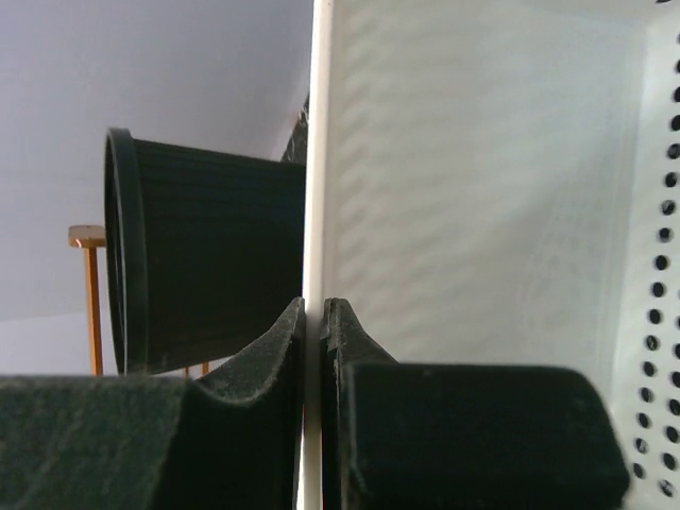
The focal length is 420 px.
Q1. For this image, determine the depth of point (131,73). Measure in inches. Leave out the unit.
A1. 21.3

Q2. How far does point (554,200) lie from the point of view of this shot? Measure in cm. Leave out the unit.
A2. 22.5

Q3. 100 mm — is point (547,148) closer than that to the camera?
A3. no

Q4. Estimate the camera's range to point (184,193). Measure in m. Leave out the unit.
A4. 0.312

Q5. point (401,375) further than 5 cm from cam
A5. no

